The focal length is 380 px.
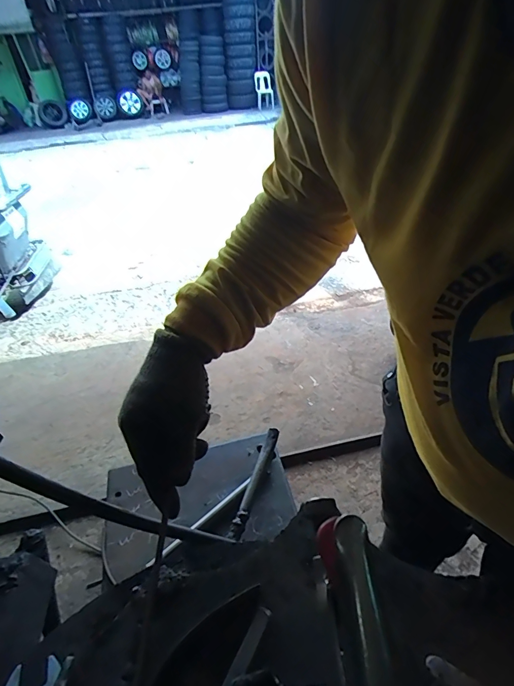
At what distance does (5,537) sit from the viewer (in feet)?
3.71

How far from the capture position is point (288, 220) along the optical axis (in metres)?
0.36

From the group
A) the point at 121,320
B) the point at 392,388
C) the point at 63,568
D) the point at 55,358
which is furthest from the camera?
the point at 121,320

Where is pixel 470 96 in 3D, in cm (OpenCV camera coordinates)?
(9.6, -11.1, 17.1)

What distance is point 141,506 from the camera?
66.7 centimetres

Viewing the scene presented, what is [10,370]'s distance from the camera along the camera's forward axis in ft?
6.69

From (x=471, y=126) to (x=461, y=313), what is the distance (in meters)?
0.11

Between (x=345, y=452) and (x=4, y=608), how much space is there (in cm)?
113.9

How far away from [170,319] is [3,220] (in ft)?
8.16

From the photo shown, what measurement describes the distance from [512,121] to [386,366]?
1.67 metres

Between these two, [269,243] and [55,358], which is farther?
[55,358]

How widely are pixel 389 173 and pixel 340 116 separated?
4.5cm

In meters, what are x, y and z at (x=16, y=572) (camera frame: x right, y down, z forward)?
(-0.216, 0.206, 0.341)

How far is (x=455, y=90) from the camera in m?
0.17

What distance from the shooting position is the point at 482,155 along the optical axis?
18.1 centimetres

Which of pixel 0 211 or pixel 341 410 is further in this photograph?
pixel 0 211

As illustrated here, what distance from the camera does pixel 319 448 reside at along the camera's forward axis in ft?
4.42

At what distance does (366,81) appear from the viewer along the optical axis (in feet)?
0.66

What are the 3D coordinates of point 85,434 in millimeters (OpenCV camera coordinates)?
(-697, 370, 1548)

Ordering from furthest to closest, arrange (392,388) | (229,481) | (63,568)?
(63,568), (229,481), (392,388)

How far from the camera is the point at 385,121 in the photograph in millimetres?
207

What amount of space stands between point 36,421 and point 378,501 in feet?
4.58

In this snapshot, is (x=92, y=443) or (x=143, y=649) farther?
(x=92, y=443)
